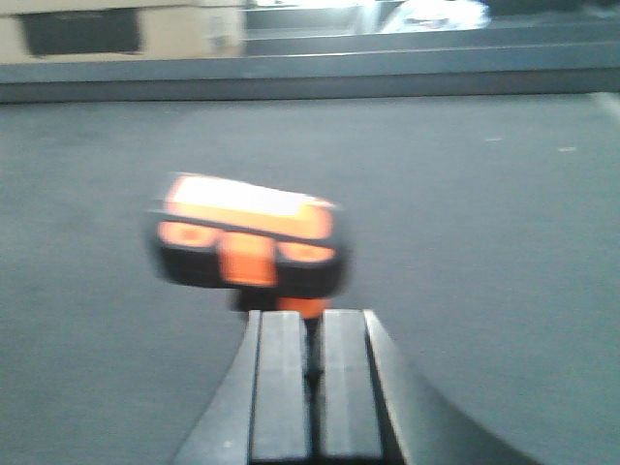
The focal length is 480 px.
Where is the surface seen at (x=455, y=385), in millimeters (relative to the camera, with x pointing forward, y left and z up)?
(352, -106, -124)

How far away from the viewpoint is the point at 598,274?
0.436 m

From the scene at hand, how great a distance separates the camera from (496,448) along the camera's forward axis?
0.071 meters

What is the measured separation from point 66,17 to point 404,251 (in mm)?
786

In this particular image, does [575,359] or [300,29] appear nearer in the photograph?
[575,359]

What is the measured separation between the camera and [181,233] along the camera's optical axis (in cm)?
23.6

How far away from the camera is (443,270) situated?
1.502ft

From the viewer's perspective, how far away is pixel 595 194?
545 mm

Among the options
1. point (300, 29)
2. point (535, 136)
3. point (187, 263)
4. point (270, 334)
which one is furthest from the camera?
point (300, 29)

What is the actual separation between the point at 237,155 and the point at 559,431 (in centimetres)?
52.8

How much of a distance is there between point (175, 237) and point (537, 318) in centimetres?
31.1

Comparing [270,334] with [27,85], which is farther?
[27,85]

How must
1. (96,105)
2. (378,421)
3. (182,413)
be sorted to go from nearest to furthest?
1. (378,421)
2. (182,413)
3. (96,105)

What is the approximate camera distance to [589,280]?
431 mm

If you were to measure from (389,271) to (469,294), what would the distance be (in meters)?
0.075

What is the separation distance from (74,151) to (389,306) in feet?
1.912

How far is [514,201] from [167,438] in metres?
0.430

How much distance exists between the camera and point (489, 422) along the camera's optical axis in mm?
325

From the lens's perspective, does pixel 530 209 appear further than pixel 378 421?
Yes

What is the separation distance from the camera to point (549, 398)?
1.104 ft

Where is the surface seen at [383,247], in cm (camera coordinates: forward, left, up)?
(49.6, -7.5, -3.3)

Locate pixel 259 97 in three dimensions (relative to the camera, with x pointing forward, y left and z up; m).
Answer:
(0.891, 0.095, 0.221)

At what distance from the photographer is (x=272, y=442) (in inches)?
3.00
